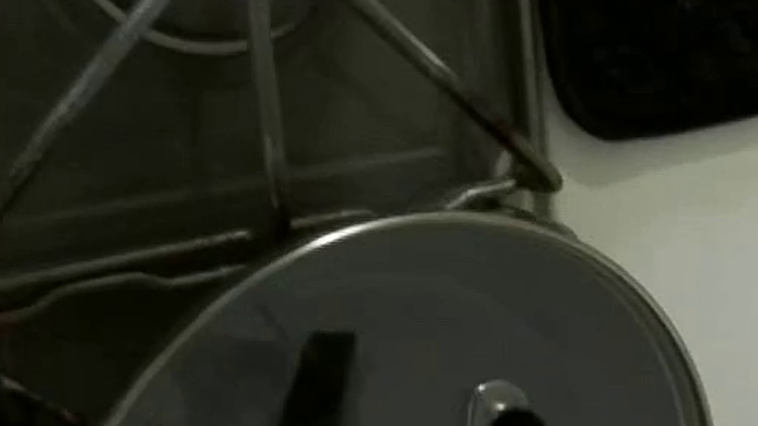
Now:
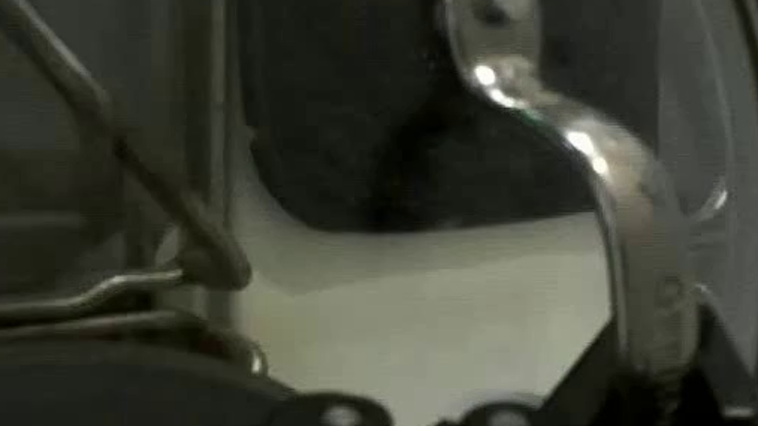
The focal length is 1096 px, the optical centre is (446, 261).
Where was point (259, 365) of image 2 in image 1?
[574, 243]
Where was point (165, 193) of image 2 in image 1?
[497, 131]
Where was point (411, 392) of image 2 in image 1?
[692, 254]
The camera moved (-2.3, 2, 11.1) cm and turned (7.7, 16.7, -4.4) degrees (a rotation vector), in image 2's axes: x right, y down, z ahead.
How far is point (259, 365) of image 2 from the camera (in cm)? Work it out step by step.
Same point in image 1: (574, 243)
Lens distortion: small
Corrected for the turn = (574, 243) rotated by (-7.7, -16.7, 4.4) degrees = (247, 390)
Shift in y = 390 − 365 = 25 px
Pixels from centre = 390 − 261 = 129 px
Depth = (focal length × move down − pixels from centre × move ahead) / shift = (1096 × 2 − 129 × 11.1) / 25 = (2192 − 1431.9) / 25 = 760.1 / 25 = 30.4 cm
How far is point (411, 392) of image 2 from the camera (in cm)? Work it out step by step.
Same point in image 1: (692, 254)
Lens distortion: small
Corrected for the turn = (692, 254) rotated by (-7.7, -16.7, 4.4) degrees = (363, 408)
Shift in x = 363 − 411 = -48 px
Pixels from centre = 363 − 446 = -83 px
Depth = (focal length × move right − pixels from centre × move ahead) / shift = (1096 × (-2.3) − (-83) × 11.1) / (-48) = (-2520.8 − (-921.3)) / (-48) = -1599.5 / (-48) = 33.3 cm
